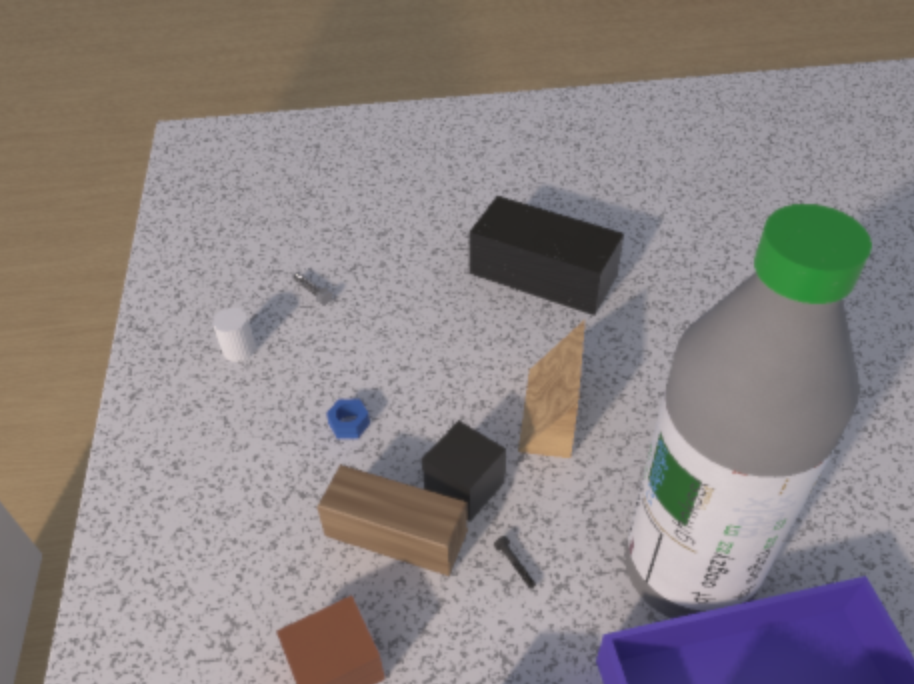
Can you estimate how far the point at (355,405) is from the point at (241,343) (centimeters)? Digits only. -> 7.9
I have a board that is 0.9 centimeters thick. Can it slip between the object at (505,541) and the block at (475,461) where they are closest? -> yes
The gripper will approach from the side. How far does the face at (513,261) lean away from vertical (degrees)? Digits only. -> 0
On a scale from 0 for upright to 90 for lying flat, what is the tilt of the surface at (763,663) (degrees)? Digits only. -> 90
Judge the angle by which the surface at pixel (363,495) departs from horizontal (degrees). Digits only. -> 0
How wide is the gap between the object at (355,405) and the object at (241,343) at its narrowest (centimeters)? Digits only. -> 6.8
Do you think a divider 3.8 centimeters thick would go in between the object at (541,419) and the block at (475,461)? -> no
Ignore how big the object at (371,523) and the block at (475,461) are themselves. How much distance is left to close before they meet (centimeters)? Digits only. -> 0.6
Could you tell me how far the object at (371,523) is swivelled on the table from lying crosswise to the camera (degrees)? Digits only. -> 20
